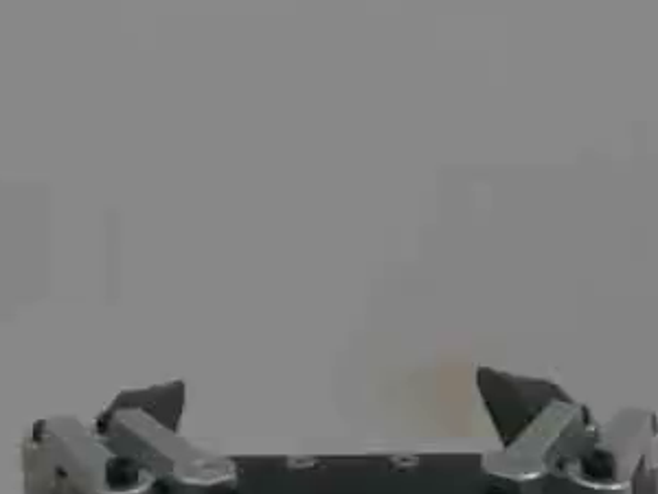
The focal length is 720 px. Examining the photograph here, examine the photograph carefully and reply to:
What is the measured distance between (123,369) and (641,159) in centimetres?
49.7

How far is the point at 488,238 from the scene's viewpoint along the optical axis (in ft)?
2.112

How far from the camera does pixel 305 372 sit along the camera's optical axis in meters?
0.641

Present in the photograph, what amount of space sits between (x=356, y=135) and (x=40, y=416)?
37.3 cm

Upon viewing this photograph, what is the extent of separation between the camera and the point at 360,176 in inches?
24.97

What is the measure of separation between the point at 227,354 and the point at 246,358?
0.018 metres

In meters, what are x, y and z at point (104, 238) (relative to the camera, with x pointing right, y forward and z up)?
(-0.202, 0.634, 0.008)

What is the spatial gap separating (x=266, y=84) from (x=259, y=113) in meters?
0.026

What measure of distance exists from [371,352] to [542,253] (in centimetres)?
17.6

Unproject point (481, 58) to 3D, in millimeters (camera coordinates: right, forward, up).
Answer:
(134, 631, 167)

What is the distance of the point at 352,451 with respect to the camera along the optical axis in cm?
64.9

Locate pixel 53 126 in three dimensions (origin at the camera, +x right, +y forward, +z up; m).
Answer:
(-0.249, 0.632, 0.109)

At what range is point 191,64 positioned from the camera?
2.060 feet

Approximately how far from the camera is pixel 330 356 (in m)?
0.641

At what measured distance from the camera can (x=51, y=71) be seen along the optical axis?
0.631m

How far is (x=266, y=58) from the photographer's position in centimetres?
62.7

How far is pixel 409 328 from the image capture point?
2.114 ft

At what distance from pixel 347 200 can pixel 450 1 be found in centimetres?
19.7
